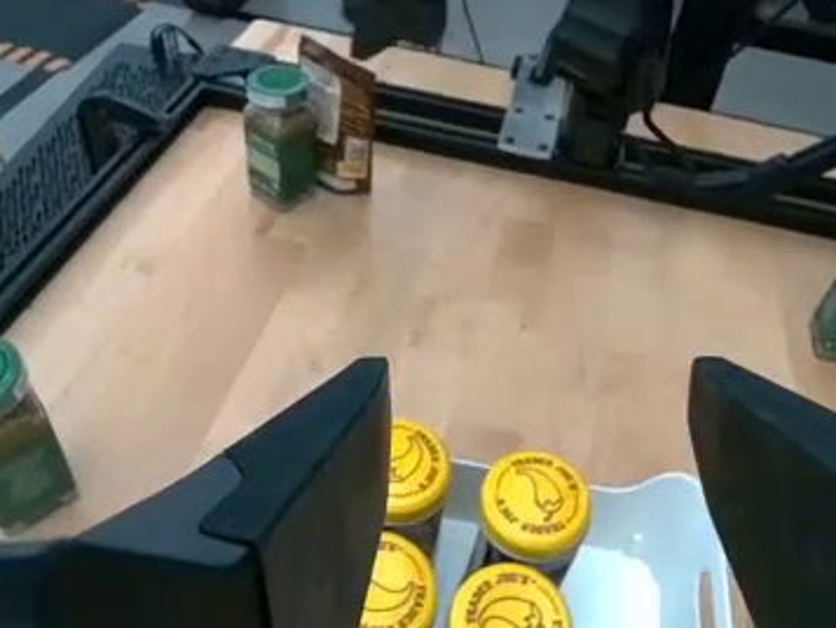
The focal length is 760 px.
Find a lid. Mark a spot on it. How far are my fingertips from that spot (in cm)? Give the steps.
Where the fingertips would meet: pixel (537, 402), depth ≈ 11.0 cm
Lid: pixel (511, 617), depth ≈ 29.2 cm
Forward = object depth - fingertip depth = 29.2 - 11.0 = 18.2 cm
Right of the fingertips ≈ 0.7 cm
Down from the fingertips ≈ 11.5 cm
Distance = √(forward² + right² + down²) = √(18.2² + 0.7² + 11.5²) = 21.5 cm
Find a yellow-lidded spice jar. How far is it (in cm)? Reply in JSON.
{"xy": [401, 603], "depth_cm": 28.9}
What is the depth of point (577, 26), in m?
0.613
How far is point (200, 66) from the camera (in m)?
0.721
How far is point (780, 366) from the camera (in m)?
0.561
